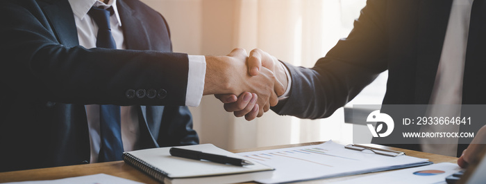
Quick check: width of the black pen?
(A) 2 cm
(B) 1 cm
Answer: B
I need to know which is larger in reality, the white shirt cuff located at x=196, y=80 or the black pen.
(A) the white shirt cuff
(B) the black pen
Answer: B
What's the distance from my viewpoint to the dark necktie?
(A) 59 cm
(B) 85 cm
(C) 124 cm
(D) 41 cm
Answer: C
How much distance separates the camera from the black pen?
(A) 178 cm
(B) 81 cm
Answer: B
